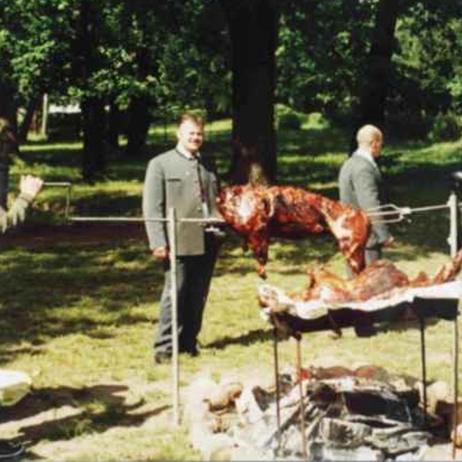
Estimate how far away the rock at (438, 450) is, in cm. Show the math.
Opposite edges: (419, 454), (461, 451)
Physical size ~ 28.7 cm
Apparent size = sqrt((461 - 419)**2 + (454 - 451)**2) = 42 px
Focal length ~ 910 px
Distance = focal length * physical size / apparent size = 910 * 28.7 / 42 = 621.8 cm
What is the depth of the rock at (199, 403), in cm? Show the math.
Opposite edges: (208, 371), (188, 428)
Physical size ~ 46.4 cm
Apparent size = sqrt((208 - 188)**2 + (428 - 371)**2) = 60 px
Distance = focal length * physical size / apparent size = 910 * 46.4 / 60 = 703.7 cm
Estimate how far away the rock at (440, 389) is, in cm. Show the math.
Opposite edges: (426, 390), (451, 390)
Physical size ~ 19.2 cm
Apparent size = 451 - 426 = 25 px
Distance = focal length * physical size / apparent size = 910 * 19.2 / 25 = 698.9 cm
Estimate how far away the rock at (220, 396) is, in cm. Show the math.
Opposite edges: (206, 404), (242, 385)
Physical size ~ 31.3 cm
Apparent size = sqrt((242 - 206)**2 + (404 - 385)**2) = 41 px
Distance = focal length * physical size / apparent size = 910 * 31.3 / 41 = 694.7 cm
